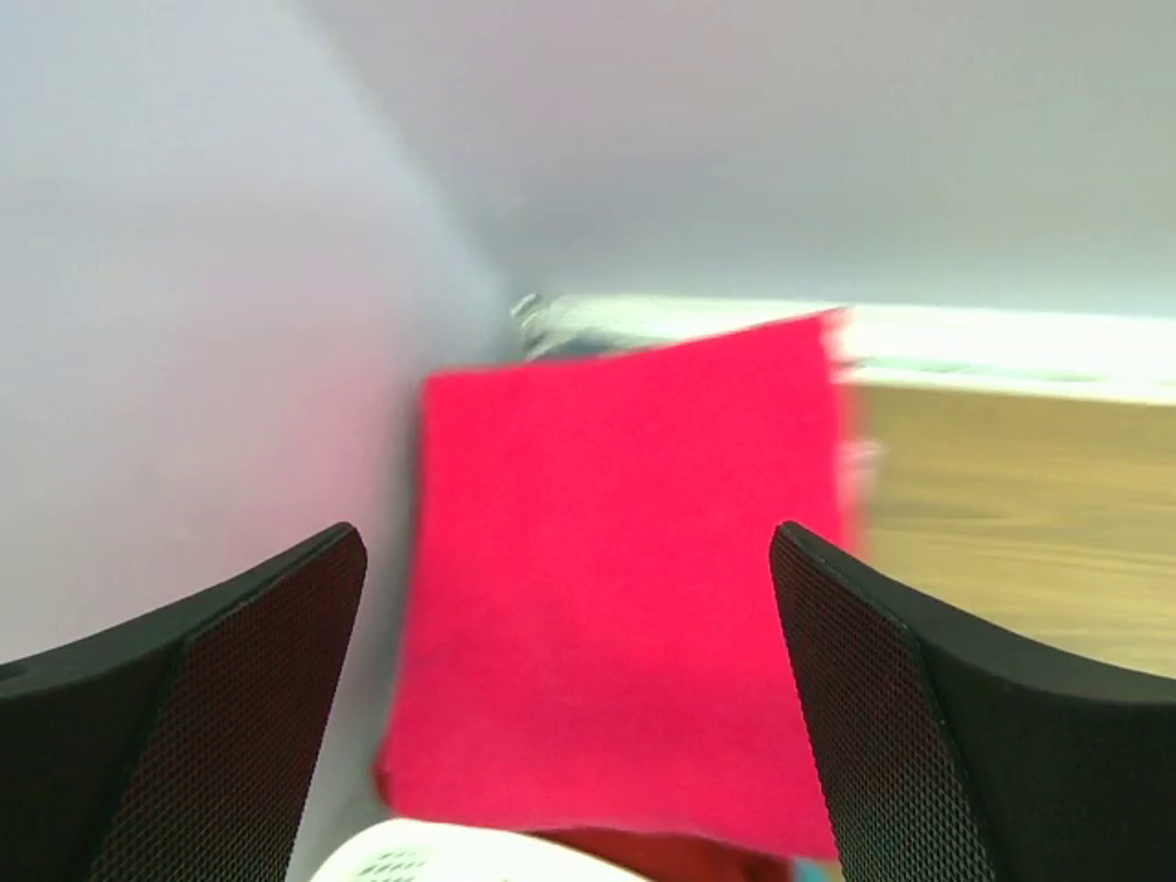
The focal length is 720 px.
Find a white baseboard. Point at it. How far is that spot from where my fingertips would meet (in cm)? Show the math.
Where the fingertips would meet: pixel (565, 529), depth ≈ 14.9 cm
White baseboard: pixel (989, 350), depth ≈ 41.8 cm
Forward = object depth − fingertip depth = 41.8 − 14.9 = 26.9 cm
Right of the fingertips ≈ 23.8 cm
Down from the fingertips ≈ -7.6 cm
Total distance = √(forward² + right² + down²) = √(26.9² + 23.8² + (-7.6)²) = 36.7 cm
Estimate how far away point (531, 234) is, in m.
0.440
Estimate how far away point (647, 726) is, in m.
0.295
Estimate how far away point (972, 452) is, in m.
0.407
